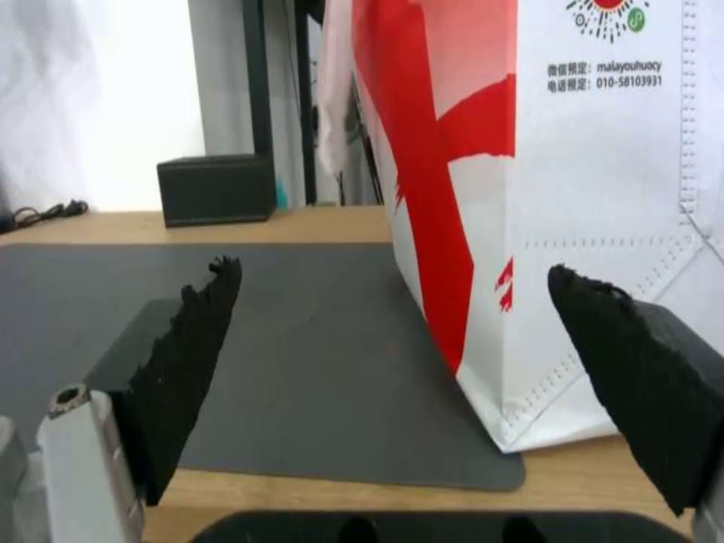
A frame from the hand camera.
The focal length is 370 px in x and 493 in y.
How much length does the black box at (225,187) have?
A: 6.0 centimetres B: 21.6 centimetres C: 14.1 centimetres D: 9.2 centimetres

B: 21.6 centimetres

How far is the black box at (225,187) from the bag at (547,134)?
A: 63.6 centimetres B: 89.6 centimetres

A: 63.6 centimetres

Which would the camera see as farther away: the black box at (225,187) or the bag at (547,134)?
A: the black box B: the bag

A: the black box

